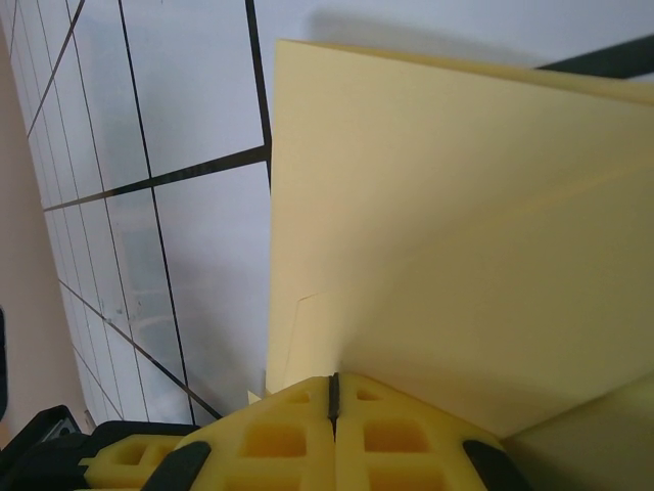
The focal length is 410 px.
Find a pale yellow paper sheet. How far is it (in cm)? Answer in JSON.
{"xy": [462, 256], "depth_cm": 6.3}
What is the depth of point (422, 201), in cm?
6.5
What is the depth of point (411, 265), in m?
0.07
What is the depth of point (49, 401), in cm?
61.7
